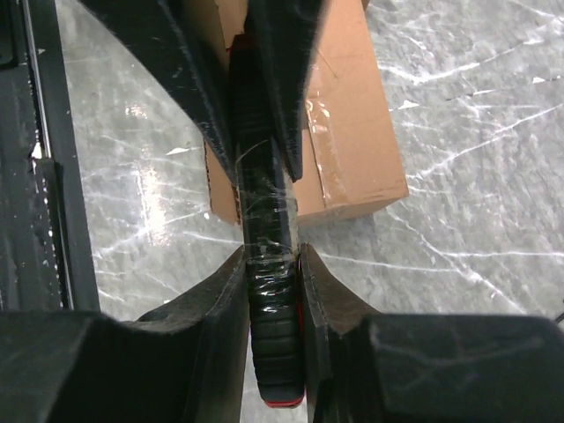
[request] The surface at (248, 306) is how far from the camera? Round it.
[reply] Estimated at 13 centimeters.
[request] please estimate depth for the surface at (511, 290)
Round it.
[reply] Approximately 42 centimeters.
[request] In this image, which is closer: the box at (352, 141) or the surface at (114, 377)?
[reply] The closer one is the surface at (114, 377).
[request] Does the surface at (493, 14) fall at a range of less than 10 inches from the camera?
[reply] No
